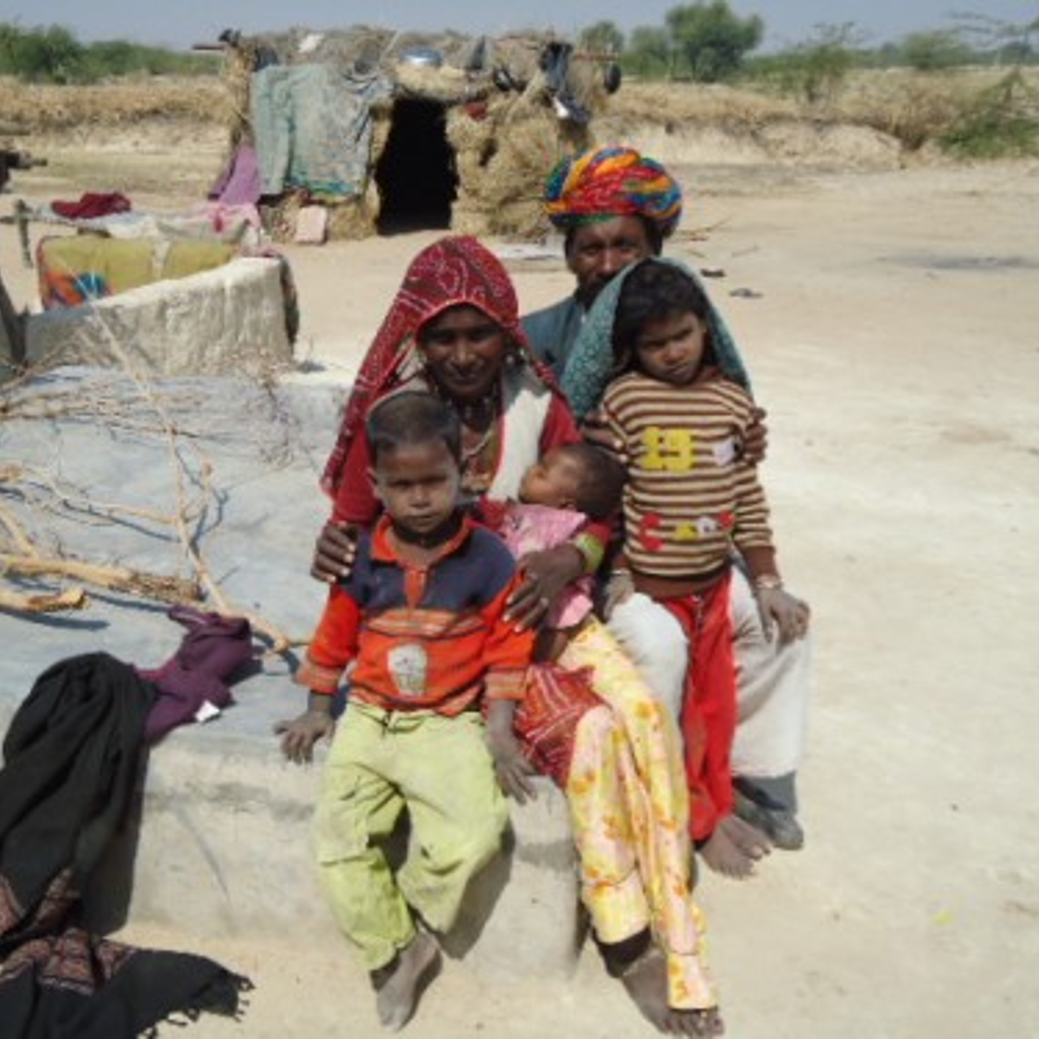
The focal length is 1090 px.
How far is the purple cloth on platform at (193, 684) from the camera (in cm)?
265.3
